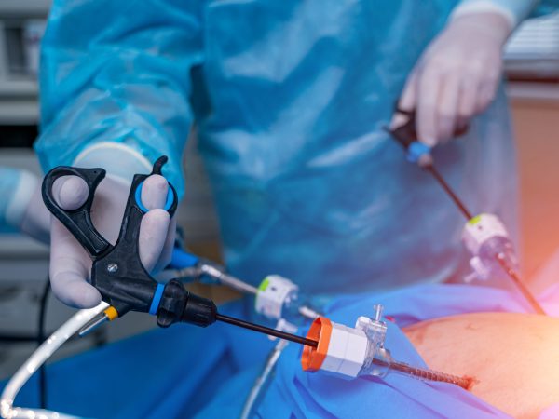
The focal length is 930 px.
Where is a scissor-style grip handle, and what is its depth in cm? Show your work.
Position in the image: (127, 261)
Edges: (119, 313), (158, 158)
Span in the image = √((158 − 119)² + (313 − 158)²) = 160 px
Actual span ≈ 12.6 cm
Depth = focal length × actual span ÷ span in the image = 930 × 12.6 ÷ 160 = 73.2 cm
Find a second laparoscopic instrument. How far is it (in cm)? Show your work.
Position in the image: (476, 226)
Edges: (396, 111), (539, 314)
Span in the image = √((539 − 396)² + (314 − 111)²) = 248 px
Actual span ≈ 25.2 cm
Depth = focal length × actual span ÷ span in the image = 930 × 25.2 ÷ 248 = 94.5 cm
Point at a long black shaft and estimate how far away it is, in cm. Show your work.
Position in the image: (498, 257)
Edges: (429, 166), (541, 313)
Span in the image = √((541 − 429)² + (313 − 166)²) = 185 px
Actual span ≈ 18.1 cm
Depth = focal length × actual span ÷ span in the image = 930 × 18.1 ÷ 185 = 91.0 cm
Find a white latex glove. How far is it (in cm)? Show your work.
Position in the image: (456, 75)
Edges: (418, 136), (497, 13)
Span in the image = √((497 − 418)² + (136 − 13)²) = 146 px
Actual span ≈ 16.3 cm
Depth = focal length × actual span ÷ span in the image = 930 × 16.3 ÷ 146 = 103.8 cm
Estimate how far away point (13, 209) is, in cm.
87.3
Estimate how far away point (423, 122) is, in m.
1.03
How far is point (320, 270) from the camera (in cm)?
114.3
